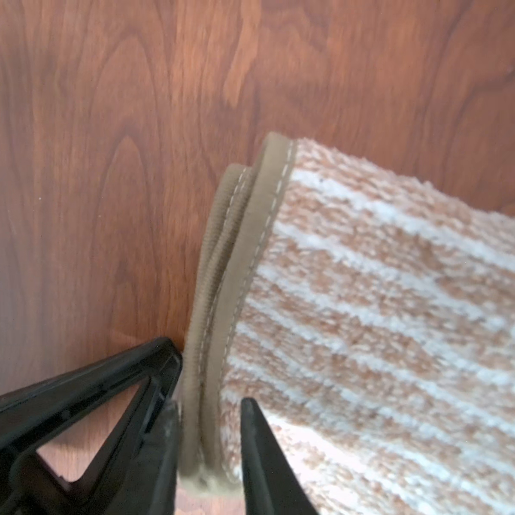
> Say whether the cloth @ (417, 326) is left of the gripper.
no
> how much further does the gripper need to advance to be level with the cloth @ (417, 326)
In meters, please.
0.016 m ahead.
> in gripper frame, up/down to the cloth @ (417, 326) (meters)?
Target offset 0.023 m up.
